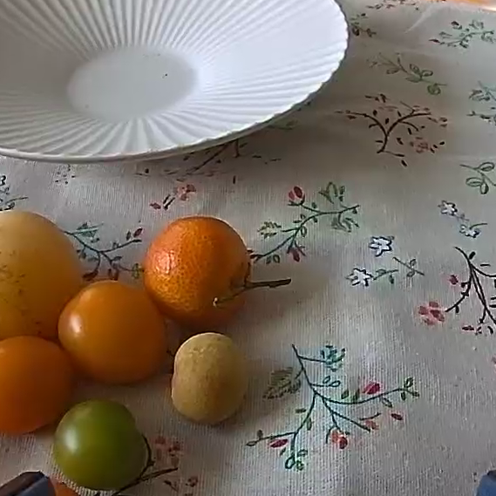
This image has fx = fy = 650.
(1) What's the tangerine @ (x=108, y=326)'s width? Answer in a sentence.
Solution: The true width of the tangerine @ (x=108, y=326) is 3.4 cm.
(2) what is distance between the green fruit @ (x=98, y=444) and the ribbed white plate @ (x=118, y=50)
Answer in a sentence.
Solution: The distance of the green fruit @ (x=98, y=444) from the ribbed white plate @ (x=118, y=50) is about 23.3 cm.
